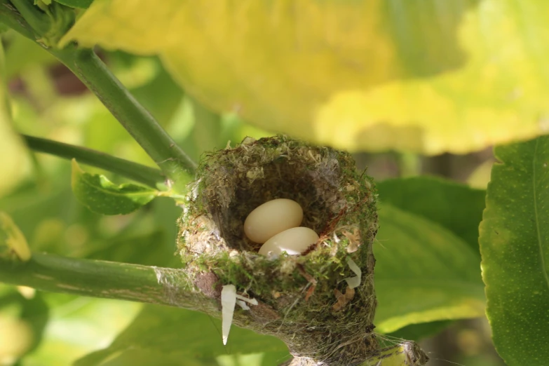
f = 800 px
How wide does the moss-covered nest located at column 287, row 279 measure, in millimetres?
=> 40 millimetres
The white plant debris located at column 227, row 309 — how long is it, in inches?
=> 0.4 inches
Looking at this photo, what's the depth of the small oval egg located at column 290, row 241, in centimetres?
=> 18.5 centimetres
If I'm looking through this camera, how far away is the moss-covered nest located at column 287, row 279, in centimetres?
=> 15.4 centimetres
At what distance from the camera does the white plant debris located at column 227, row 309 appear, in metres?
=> 0.150 metres
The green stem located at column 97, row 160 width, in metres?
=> 0.003 metres
